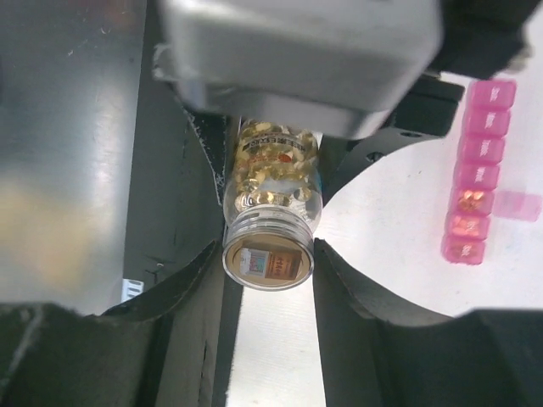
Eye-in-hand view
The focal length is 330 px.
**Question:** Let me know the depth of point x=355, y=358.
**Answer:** 8.0 cm

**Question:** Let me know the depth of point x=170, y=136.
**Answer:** 40.4 cm

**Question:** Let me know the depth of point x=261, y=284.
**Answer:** 15.2 cm

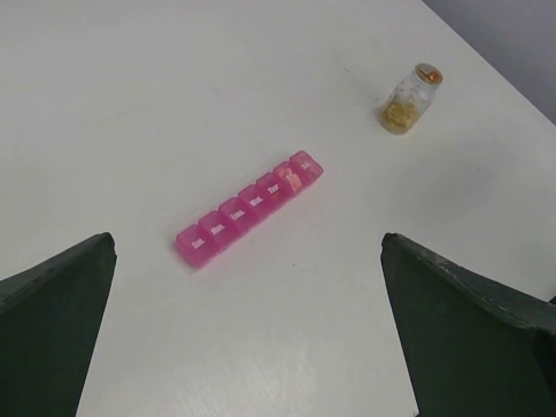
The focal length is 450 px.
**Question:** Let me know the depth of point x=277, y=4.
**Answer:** 72.3 cm

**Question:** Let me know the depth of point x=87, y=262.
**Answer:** 12.3 cm

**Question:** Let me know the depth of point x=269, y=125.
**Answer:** 57.5 cm

